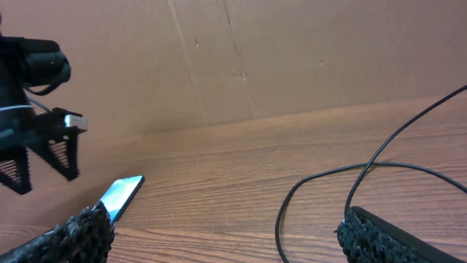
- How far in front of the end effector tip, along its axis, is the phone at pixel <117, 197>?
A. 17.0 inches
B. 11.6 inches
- B.
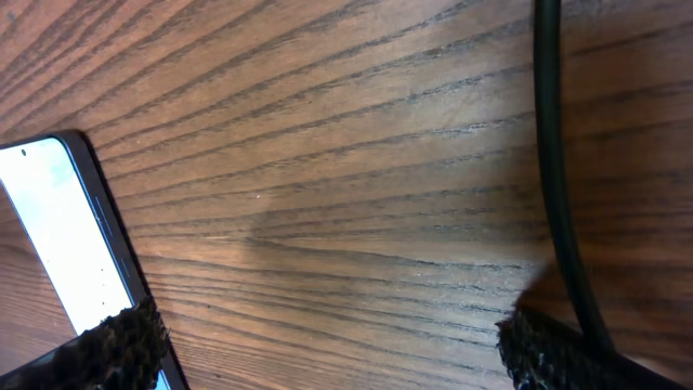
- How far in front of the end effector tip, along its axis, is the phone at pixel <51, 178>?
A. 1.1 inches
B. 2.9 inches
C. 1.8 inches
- B.
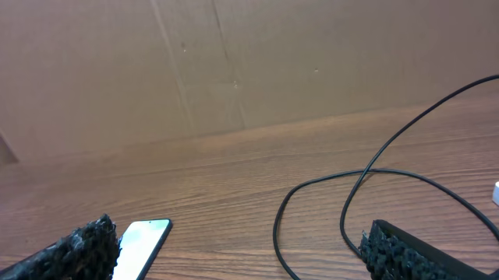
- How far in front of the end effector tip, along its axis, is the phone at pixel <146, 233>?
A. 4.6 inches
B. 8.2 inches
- B.
